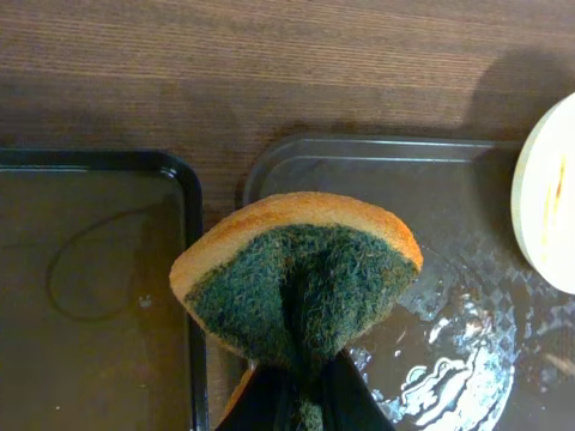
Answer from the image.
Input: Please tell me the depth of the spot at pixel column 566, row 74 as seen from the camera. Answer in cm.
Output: 35.8
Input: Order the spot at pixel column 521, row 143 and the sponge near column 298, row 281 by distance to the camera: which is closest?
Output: sponge near column 298, row 281
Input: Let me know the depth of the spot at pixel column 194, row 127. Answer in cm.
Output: 26.6
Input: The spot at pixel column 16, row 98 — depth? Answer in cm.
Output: 23.9
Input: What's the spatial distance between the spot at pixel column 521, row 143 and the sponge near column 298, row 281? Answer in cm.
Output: 34.1
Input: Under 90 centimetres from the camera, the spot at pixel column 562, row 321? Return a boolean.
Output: true
